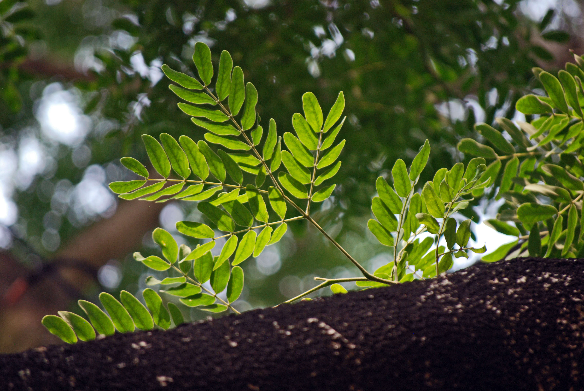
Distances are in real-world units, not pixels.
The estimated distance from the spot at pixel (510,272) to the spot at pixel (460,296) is 1.2 inches.
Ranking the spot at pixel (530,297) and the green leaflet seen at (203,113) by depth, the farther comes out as the green leaflet seen at (203,113).
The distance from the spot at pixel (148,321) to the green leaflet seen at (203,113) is 4.0 inches.
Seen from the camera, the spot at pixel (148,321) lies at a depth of 9.0 inches.
